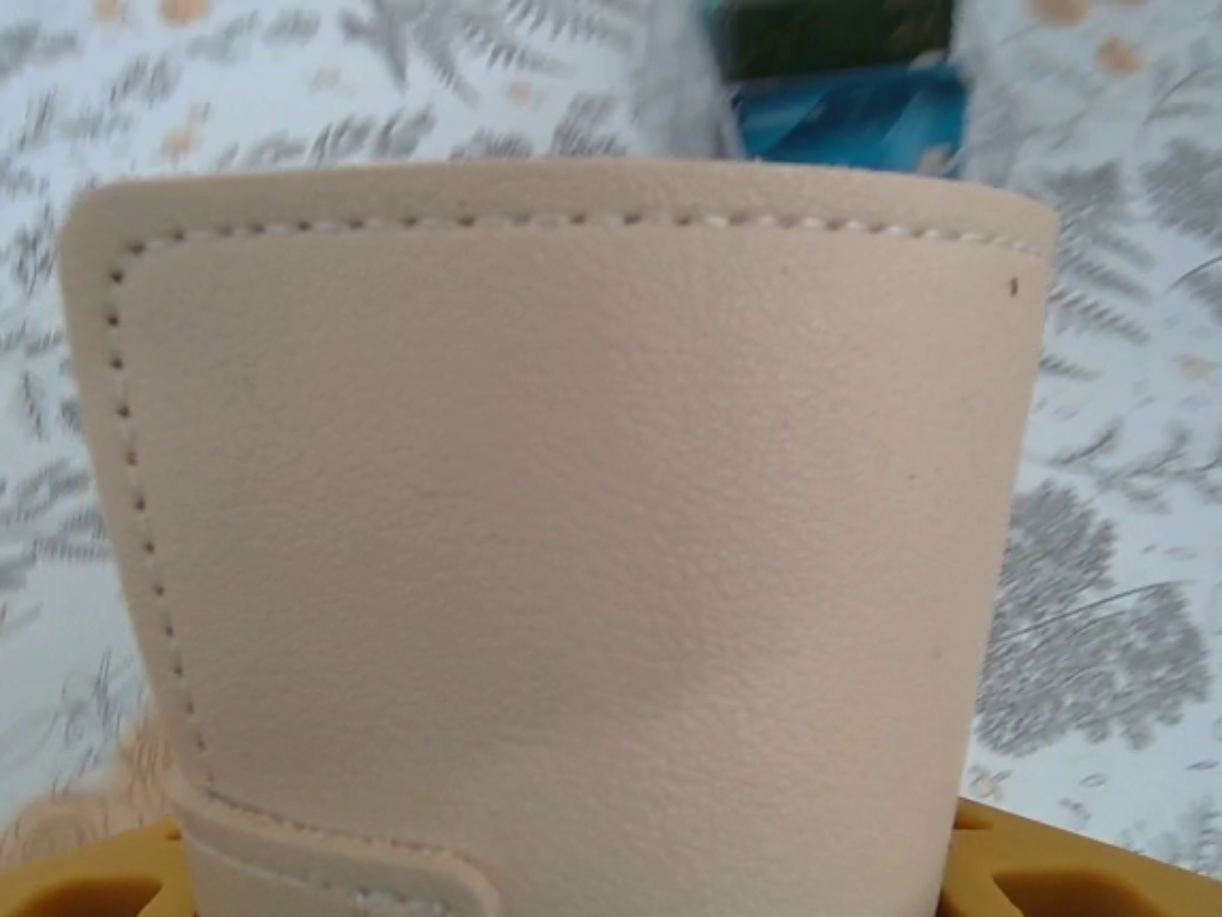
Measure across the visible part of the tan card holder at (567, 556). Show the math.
Real span ≈ 6.2 cm
Edges: (124, 592), (994, 592)
Apparent span = 994 - 124 = 870 px
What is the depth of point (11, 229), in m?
0.284
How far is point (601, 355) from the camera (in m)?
0.046
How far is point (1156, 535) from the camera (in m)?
0.282
